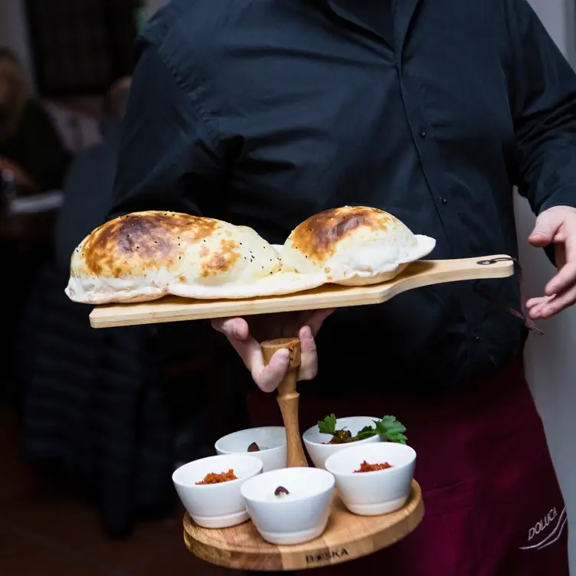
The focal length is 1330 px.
What depth does the camera see the white ceramic bowl at (292,506) at, in m? Round it. Reply in plain English.

The estimated depth of the white ceramic bowl at (292,506) from the camera is 1.2 m.

What's the range from the camera to the burgundy apron at (464,479), in m? Round it. Reply in plain English.

Relative to the camera, the burgundy apron at (464,479) sits at a depth of 1.6 m.

Please tell me the depth of the spot at (407,21) as seen from the camera. (in m) Round it. Reply in plain English.

The z-distance from the camera to the spot at (407,21) is 1.6 m.

